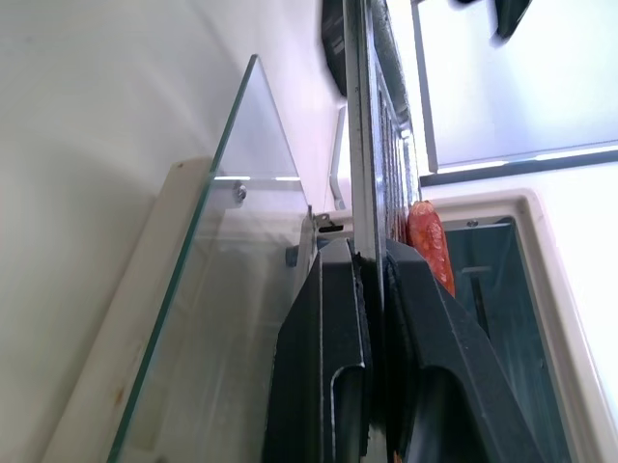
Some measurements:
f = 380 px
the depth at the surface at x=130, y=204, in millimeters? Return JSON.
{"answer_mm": 174}

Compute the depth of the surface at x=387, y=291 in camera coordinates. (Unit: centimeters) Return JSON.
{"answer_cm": 7.1}

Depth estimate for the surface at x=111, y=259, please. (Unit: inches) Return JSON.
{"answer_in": 6.2}

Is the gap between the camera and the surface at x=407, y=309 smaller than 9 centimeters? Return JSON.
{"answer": true}

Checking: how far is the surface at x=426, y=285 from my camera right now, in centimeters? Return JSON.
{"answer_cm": 6.8}

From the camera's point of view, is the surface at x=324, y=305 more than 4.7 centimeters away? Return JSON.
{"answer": true}

